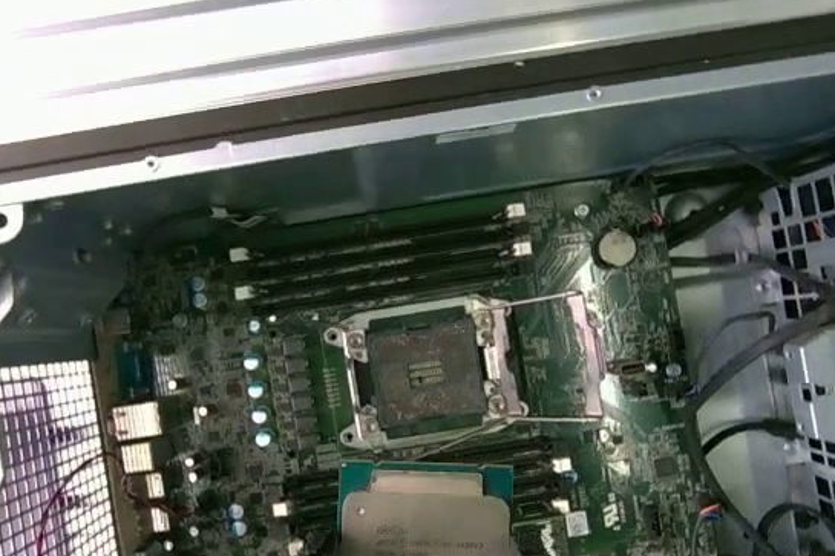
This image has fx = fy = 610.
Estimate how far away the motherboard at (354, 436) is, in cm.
32.0
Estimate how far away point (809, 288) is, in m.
0.31
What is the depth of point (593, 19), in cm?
35.4
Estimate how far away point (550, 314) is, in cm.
33.3
